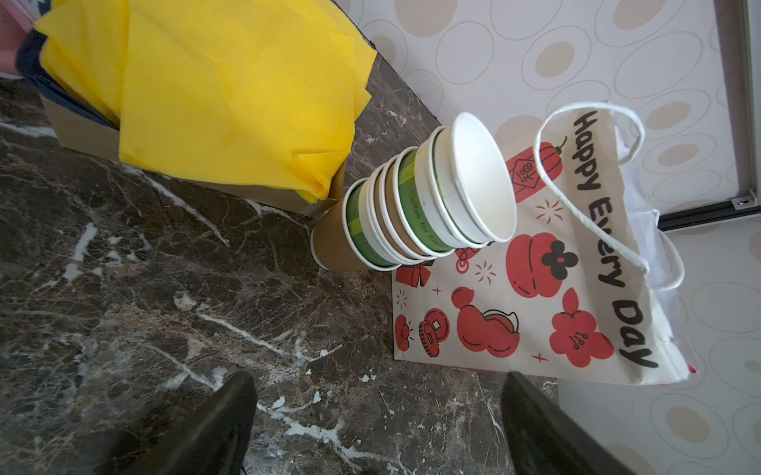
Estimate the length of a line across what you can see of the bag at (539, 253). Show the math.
Actual size ≈ 19.3 cm
Opposite edges: (535, 136), (544, 375)
Size in pixels = √((544 − 535)² + (375 − 136)²) = 239 px
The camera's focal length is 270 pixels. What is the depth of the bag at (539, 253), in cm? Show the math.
Distance from the camera = focal length × actual size ÷ size in pixels = 270 × 19.3 ÷ 239 = 21.8 cm
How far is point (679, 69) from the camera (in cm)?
44.6
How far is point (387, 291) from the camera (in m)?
0.36
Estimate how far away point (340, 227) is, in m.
0.24
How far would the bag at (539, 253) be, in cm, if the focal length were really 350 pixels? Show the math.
Distance from the camera = focal length × actual size ÷ size in pixels = 350 × 19.3 ÷ 239 = 28.3 cm
